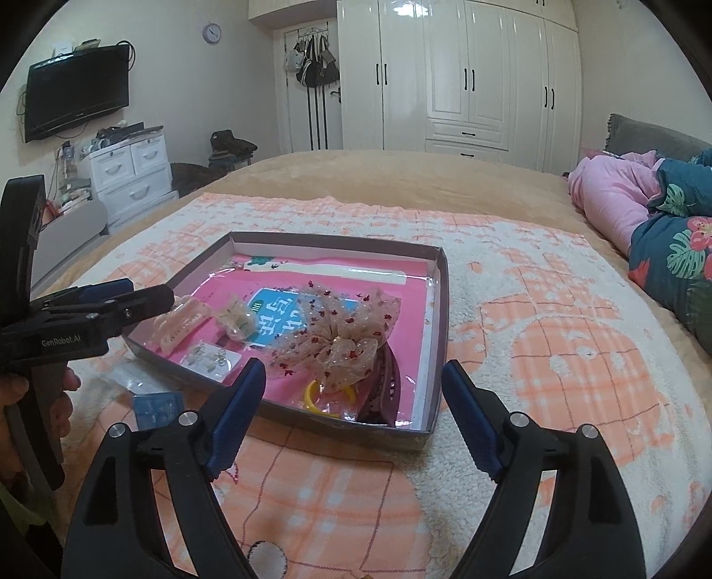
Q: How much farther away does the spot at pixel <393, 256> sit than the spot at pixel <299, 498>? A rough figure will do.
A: 0.19 m
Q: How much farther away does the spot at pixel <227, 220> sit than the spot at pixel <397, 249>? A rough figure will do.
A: 0.20 m
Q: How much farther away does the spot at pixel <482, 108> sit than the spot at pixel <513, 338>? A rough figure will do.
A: 1.62 m
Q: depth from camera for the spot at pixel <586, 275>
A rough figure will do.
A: 0.32 m
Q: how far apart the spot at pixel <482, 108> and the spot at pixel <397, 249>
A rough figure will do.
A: 2.48 m
